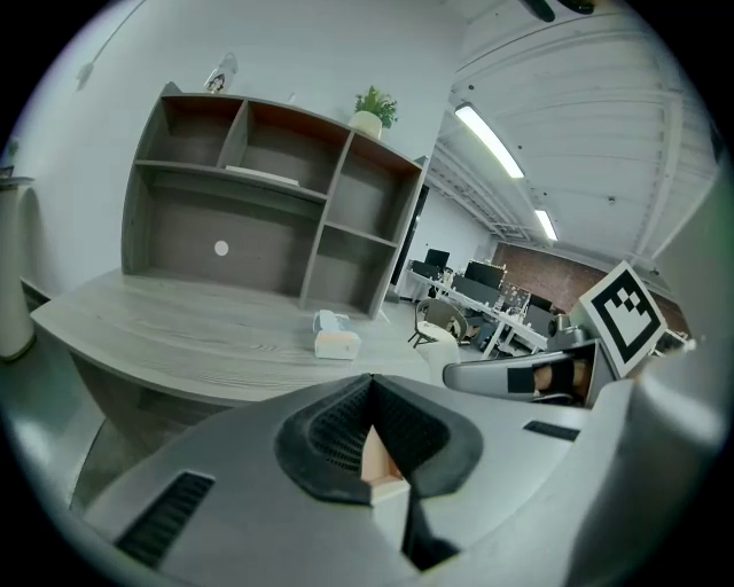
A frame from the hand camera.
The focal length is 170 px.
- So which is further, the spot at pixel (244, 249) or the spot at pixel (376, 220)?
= spot at pixel (376, 220)
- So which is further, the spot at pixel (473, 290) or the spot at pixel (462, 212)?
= spot at pixel (462, 212)
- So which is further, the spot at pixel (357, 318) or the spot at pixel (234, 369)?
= spot at pixel (357, 318)
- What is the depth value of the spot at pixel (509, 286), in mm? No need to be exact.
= 1778
